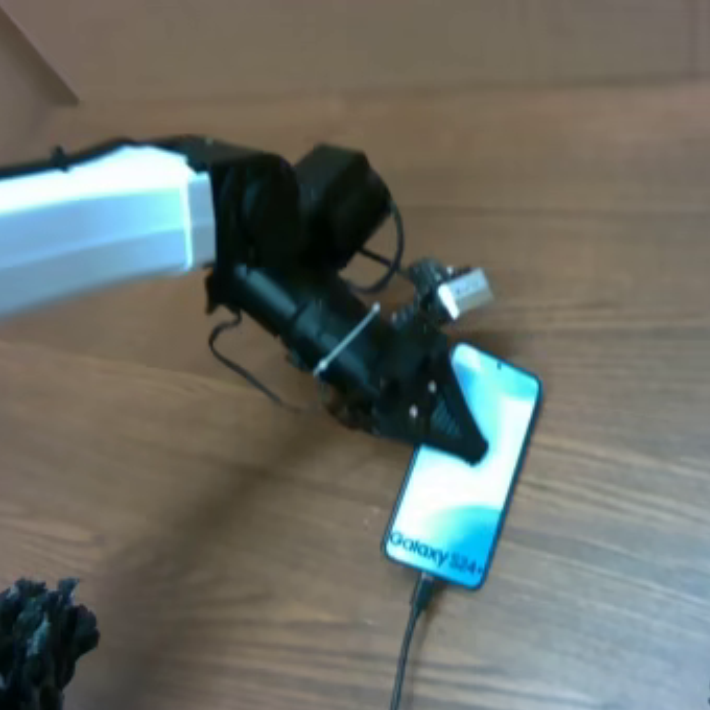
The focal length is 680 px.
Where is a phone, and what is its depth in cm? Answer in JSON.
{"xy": [447, 514], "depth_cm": 46.7}
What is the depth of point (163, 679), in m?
0.502
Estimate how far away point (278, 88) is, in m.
0.811
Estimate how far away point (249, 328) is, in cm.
64.6
